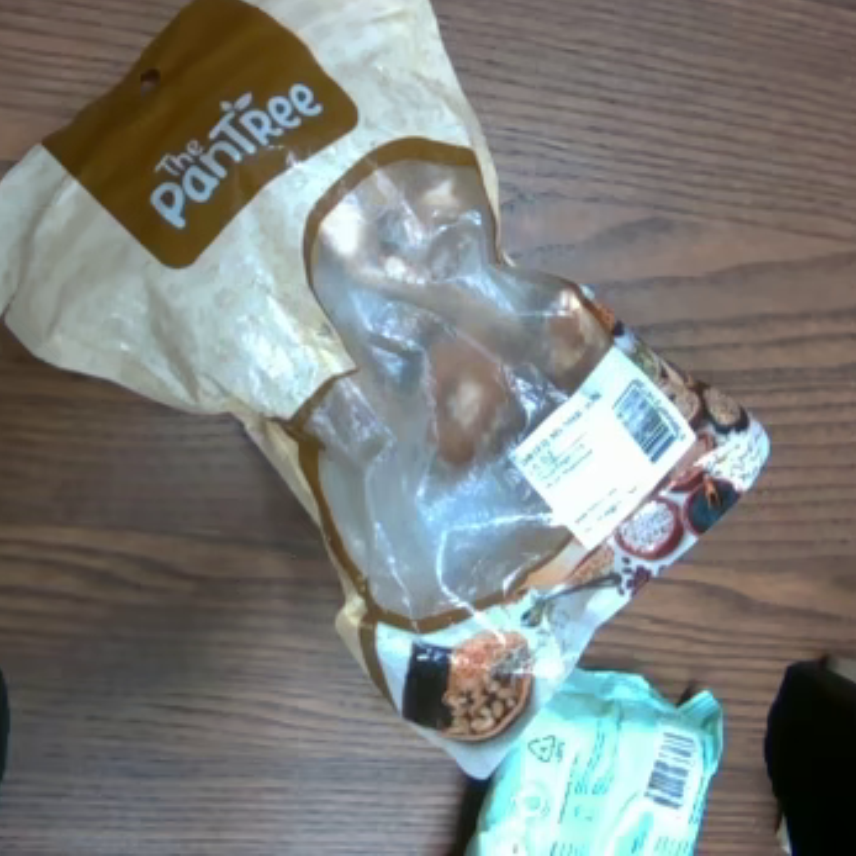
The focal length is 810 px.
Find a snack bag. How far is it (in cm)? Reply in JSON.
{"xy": [233, 252], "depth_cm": 19.9}
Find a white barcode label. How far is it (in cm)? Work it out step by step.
Location: (610, 440)
Edges: (549, 505), (660, 392)
Size in pixels = sqrt((660 - 549)^2 + (505 - 392)^2) = 158 px
Actual size ≈ 4.7 cm
Depth = focal length * actual size / size in pixels = 810 * 4.7 / 158 = 24.1 cm
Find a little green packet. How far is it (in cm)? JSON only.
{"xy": [605, 773], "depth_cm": 25.8}
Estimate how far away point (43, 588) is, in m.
0.24
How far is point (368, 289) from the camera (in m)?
0.23
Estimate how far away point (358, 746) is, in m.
0.27
